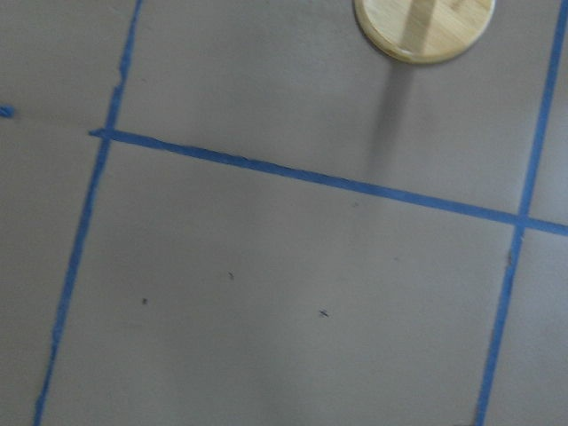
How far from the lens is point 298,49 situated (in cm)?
39.2

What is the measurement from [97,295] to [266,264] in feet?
0.524

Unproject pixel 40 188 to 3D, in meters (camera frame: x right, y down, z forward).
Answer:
(-0.228, -0.022, 0.382)

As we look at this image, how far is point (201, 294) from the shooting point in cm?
38.4

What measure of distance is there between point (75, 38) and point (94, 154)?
112 millimetres

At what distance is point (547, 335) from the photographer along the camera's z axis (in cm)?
39.1

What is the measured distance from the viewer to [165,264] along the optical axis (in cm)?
38.3

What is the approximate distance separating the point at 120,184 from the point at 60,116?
8.5cm

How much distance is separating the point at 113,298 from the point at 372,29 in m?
0.349

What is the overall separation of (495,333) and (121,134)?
15.80 inches

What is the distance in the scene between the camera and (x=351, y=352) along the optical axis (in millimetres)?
386

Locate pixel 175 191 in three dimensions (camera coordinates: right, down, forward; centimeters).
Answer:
(-10.3, -1.9, 38.5)

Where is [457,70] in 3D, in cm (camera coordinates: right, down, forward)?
(16.6, -13.6, 39.6)

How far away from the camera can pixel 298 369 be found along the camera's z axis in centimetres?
38.4

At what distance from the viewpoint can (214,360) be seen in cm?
38.2

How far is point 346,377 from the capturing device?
0.385 meters

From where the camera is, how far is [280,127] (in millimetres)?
390

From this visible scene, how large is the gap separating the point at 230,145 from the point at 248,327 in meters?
0.172
